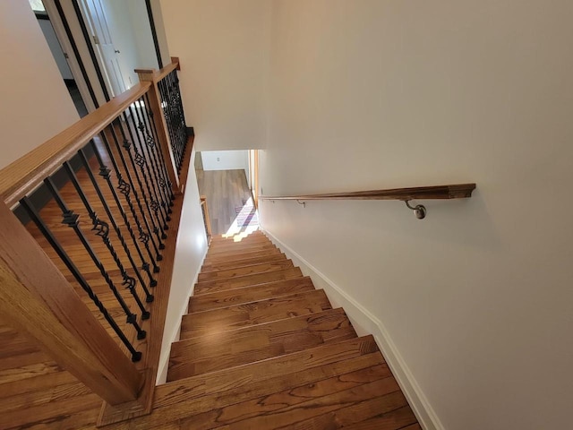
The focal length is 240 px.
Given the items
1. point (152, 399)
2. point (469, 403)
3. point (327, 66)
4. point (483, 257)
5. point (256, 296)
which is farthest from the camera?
point (256, 296)

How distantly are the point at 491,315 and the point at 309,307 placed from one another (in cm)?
113

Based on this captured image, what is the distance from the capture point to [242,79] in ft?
10.8

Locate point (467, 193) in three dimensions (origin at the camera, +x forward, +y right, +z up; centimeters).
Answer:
(68, 51, 6)

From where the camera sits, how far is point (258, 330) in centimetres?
140

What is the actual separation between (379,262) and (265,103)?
3076 millimetres

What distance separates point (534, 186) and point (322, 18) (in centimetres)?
153

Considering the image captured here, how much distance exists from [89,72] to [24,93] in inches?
57.2

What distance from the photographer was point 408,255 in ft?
3.27

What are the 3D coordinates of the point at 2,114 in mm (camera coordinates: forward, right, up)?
(1551, -1817, 644)

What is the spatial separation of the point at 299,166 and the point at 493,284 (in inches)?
74.8

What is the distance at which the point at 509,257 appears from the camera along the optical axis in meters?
0.62

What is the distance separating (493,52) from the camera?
0.60 meters

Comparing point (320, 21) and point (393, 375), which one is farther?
point (320, 21)

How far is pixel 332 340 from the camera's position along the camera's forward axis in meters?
1.40

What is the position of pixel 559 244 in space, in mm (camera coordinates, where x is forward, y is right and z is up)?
(525, 590, -63)

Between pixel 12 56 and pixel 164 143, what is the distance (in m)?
1.06

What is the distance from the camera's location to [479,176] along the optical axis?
663mm

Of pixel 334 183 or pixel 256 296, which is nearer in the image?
pixel 334 183

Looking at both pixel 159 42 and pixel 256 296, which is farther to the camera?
pixel 159 42

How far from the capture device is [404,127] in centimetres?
92

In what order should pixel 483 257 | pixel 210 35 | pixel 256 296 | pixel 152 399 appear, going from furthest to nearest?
1. pixel 210 35
2. pixel 256 296
3. pixel 152 399
4. pixel 483 257

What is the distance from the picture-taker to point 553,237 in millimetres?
531
